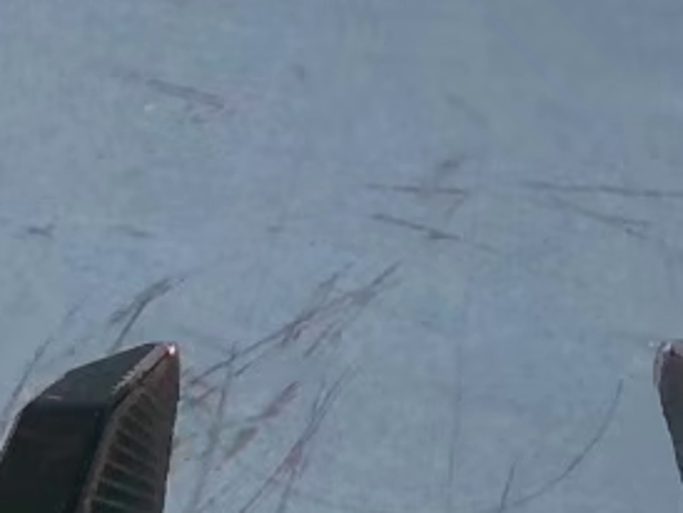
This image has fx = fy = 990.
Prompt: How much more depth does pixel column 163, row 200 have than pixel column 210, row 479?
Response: approx. 0.058 m

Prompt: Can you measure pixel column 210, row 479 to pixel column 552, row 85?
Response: approx. 0.169 m

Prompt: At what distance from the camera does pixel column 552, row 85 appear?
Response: approx. 0.288 m

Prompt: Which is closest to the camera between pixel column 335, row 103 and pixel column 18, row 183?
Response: pixel column 18, row 183

